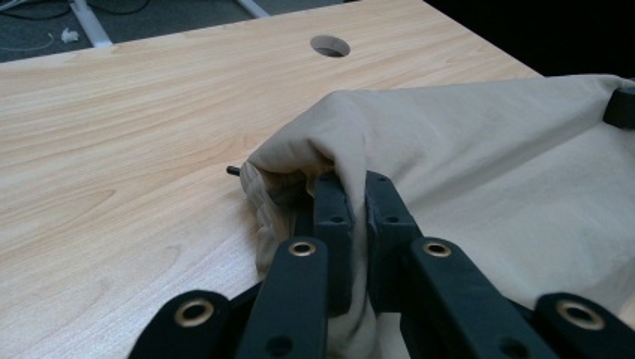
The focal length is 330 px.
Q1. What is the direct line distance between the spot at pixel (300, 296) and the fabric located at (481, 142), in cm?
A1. 13.5 cm.

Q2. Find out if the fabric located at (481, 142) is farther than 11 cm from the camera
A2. Yes.

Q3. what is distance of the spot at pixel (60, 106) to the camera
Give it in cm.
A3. 26.0 cm.

